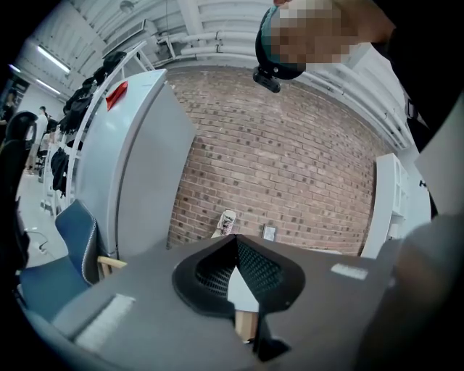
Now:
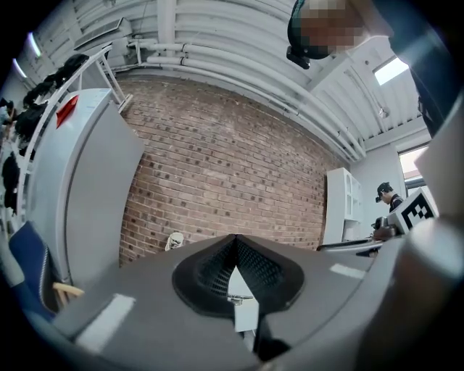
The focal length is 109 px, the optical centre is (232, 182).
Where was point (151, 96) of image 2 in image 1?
[193, 84]
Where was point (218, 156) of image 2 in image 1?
[268, 137]
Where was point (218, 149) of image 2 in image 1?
[268, 129]
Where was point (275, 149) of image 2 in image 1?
[324, 130]
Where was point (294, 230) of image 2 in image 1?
[343, 218]
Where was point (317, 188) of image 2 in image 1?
[366, 175]
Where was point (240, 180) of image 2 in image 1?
[291, 160]
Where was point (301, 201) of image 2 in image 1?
[351, 187]
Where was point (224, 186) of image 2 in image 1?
[276, 166]
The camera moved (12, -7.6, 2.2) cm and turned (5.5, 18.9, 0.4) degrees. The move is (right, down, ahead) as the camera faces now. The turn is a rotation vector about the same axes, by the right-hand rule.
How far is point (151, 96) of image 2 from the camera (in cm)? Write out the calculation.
Same point in image 1: (193, 84)
Lens distortion: too large to triangulate
Estimated depth ≈ 81.2 cm
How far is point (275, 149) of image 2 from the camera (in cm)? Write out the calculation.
Same point in image 1: (324, 130)
Lens distortion: too large to triangulate
Estimated depth ≈ 109.8 cm
